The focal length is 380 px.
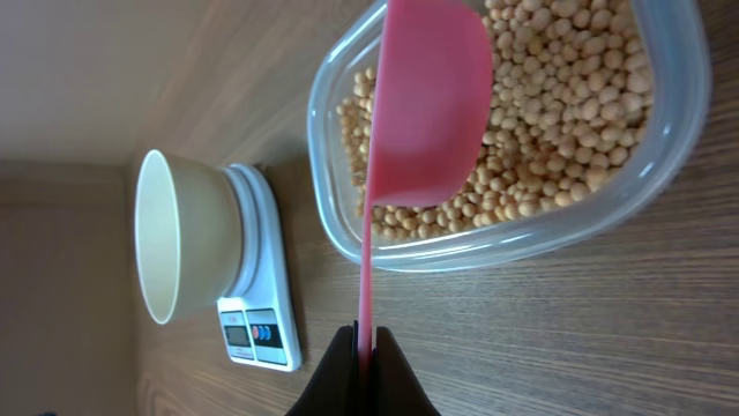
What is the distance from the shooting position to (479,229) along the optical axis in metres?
0.137

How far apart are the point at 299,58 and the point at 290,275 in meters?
0.209

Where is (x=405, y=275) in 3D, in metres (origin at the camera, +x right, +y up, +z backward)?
(0.027, -0.046, -0.255)

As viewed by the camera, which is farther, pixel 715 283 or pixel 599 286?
pixel 599 286

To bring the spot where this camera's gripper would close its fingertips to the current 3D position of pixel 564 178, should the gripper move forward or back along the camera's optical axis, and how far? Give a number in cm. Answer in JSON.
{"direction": "forward", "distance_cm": 4.8}

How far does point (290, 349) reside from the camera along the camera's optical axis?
344 mm

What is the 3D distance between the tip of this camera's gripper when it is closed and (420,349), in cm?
16.6

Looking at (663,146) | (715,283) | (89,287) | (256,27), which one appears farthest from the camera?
(89,287)

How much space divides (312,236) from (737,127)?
280 mm

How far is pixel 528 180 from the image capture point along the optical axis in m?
0.150

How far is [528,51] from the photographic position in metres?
0.156

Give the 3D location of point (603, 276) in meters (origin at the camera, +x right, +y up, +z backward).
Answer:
(0.106, -0.031, -0.166)

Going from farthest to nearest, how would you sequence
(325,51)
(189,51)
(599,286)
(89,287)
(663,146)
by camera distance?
(89,287) → (189,51) → (325,51) → (599,286) → (663,146)

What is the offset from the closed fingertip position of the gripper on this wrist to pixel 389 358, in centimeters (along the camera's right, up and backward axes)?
(0.5, 0.5, 2.1)

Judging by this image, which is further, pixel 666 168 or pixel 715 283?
pixel 715 283

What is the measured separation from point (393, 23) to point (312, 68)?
0.254 meters

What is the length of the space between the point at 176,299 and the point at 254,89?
0.242m

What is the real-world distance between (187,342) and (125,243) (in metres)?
0.548

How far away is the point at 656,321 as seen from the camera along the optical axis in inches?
5.99

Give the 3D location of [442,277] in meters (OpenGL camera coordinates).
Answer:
(0.048, -0.044, -0.232)

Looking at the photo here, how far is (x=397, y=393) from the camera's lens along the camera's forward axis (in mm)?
61

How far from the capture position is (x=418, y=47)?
0.101 m

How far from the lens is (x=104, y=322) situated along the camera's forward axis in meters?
0.955

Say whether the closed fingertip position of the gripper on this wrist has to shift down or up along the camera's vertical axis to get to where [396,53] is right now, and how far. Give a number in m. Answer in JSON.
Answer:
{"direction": "up", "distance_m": 0.076}

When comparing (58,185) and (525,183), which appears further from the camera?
(58,185)

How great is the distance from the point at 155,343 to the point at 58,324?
0.980 ft

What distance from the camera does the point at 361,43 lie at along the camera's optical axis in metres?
0.183
